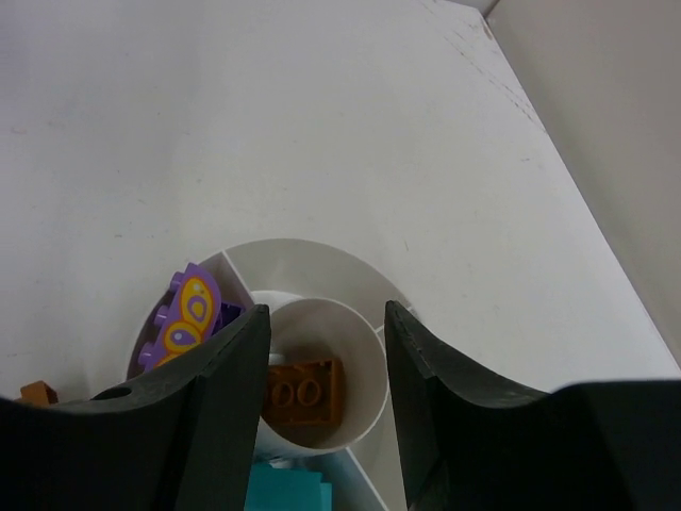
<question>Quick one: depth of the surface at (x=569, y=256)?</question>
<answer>Around 44.5 cm.</answer>
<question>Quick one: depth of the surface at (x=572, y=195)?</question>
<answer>Around 49.8 cm.</answer>
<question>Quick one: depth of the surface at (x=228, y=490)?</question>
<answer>Around 9.4 cm.</answer>
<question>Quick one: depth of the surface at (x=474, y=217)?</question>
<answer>Around 41.7 cm.</answer>
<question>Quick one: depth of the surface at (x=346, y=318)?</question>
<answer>Around 18.7 cm.</answer>
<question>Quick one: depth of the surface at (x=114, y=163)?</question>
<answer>Around 30.5 cm.</answer>
